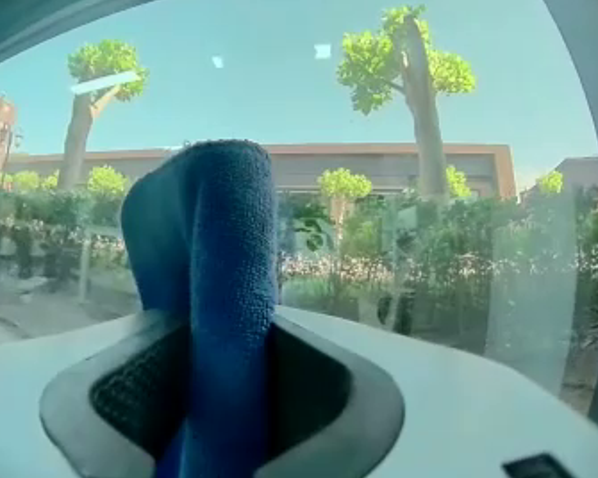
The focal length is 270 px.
i need the depth for the blue cloth seen at (215, 296)
Answer: 67 mm
Straight-line distance, the blue cloth seen at (215, 296) to point (404, 11)?
Answer: 249 mm
Does the camera see point (250, 273) from a shorter distance than point (431, 106)?
Answer: Yes
How much is the distance from point (440, 6) to point (288, 11)?
Answer: 131 mm
